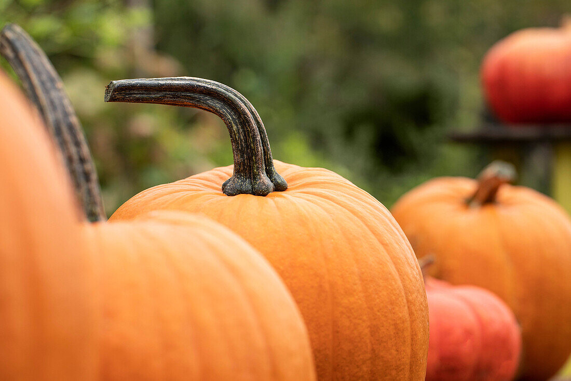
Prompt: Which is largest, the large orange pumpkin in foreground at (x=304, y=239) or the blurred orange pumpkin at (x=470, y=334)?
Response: The large orange pumpkin in foreground.

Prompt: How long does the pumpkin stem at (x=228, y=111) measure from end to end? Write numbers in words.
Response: Sixteen centimetres.

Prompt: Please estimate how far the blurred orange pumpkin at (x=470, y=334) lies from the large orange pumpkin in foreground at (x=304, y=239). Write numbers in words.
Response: Thirty-two centimetres.

